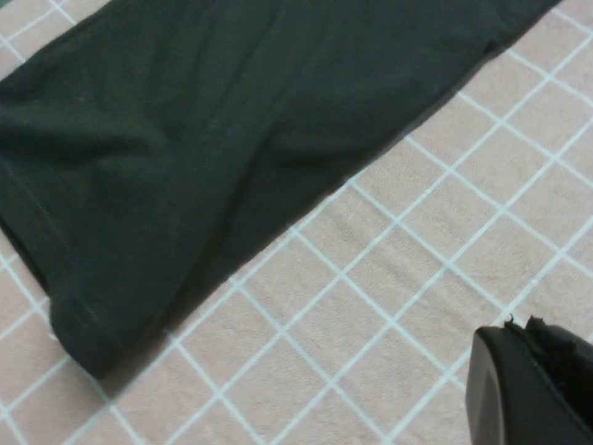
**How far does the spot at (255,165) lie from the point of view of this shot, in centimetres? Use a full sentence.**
The spot at (255,165) lies at roughly 33 centimetres from the camera.

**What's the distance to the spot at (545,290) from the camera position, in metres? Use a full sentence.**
The camera sees the spot at (545,290) at a depth of 0.31 metres.

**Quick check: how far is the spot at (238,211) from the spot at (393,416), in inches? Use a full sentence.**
Measured in 3D, the distance from the spot at (238,211) to the spot at (393,416) is 6 inches.

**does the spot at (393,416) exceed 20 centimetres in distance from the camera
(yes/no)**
Yes

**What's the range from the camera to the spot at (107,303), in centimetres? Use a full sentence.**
Relative to the camera, the spot at (107,303) sits at a depth of 33 centimetres.

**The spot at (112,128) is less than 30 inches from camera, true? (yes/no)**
Yes

